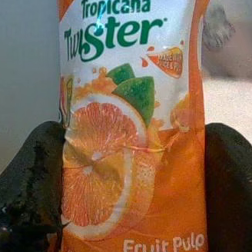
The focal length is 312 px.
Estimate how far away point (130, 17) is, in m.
0.08
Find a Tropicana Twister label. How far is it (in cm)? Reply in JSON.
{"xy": [132, 115], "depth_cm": 7.8}
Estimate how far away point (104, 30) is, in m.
0.08
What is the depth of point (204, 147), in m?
0.09
